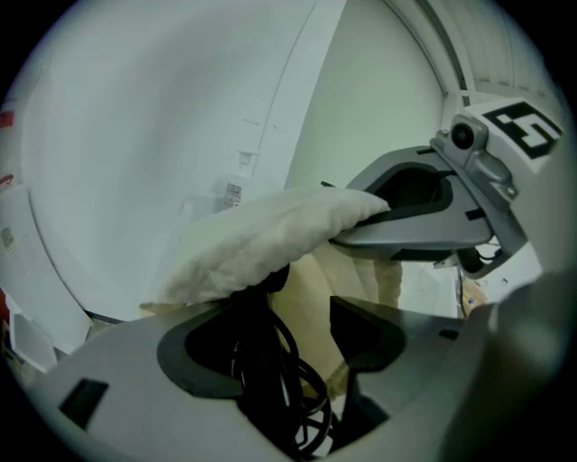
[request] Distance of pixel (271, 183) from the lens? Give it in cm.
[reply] 36.7 cm from the camera.
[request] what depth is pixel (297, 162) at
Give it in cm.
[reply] It's roughly 52.7 cm from the lens.
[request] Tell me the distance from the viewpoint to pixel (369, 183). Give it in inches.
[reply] Somewhere near 3.6 in.
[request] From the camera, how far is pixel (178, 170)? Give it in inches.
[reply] It's 10.2 in away.
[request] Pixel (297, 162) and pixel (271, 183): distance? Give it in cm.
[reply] Around 23.5 cm.
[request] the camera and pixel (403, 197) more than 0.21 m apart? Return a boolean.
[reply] false
